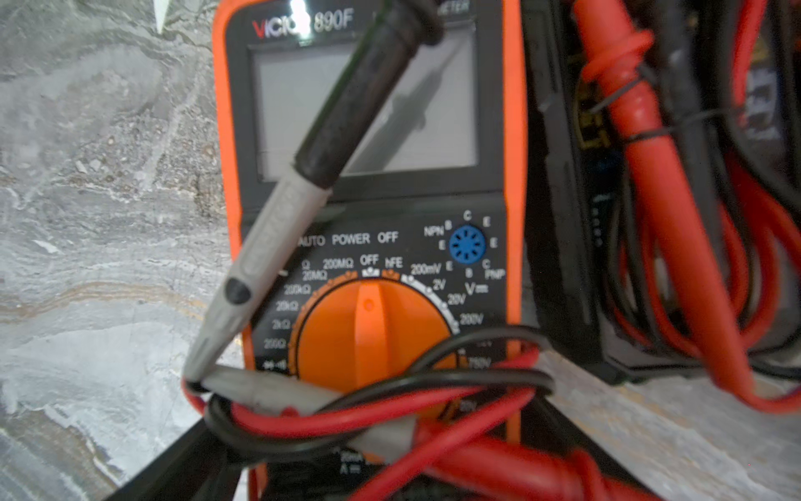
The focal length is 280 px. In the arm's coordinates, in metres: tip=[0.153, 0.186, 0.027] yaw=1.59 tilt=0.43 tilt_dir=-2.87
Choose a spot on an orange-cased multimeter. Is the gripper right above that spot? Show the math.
Orange-cased multimeter: at (404, 266)
Going straight down, the gripper lands at: (392, 374)
Error right in the picture ≈ 0.007 m
Error up in the picture ≈ 0.047 m
Picture right, in the arm's axes = (cos(yaw), sin(yaw)) = (cos(1.59), sin(1.59)) = (-0.019, 1.000)
Picture up, in the arm's axes = (-sin(yaw), cos(yaw)) = (-1.000, -0.019)
Move = error right · picture right + error up · picture up = 0.007 · (-0.019, 1.000) + 0.047 · (-1.000, -0.019) = (-0.047, 0.006) m
New position = tip + move = (0.153, 0.186) + (-0.047, 0.006) = (0.106, 0.192) m
Length of the move = √((-0.047)² + 0.006²) = 0.047 m
Lined up (within 0.02 m)? 0.047 ≥ 0.02, so no
